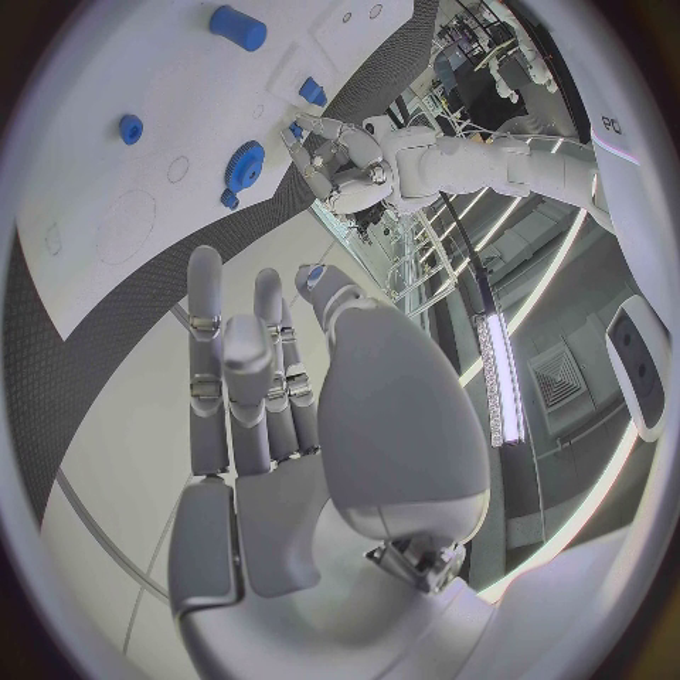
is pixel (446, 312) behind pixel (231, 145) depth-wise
Yes.
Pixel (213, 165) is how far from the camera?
15.3cm.
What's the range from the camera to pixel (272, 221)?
49.7cm.
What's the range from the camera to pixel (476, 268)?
57.5cm.
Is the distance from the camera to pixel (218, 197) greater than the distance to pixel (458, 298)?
No.
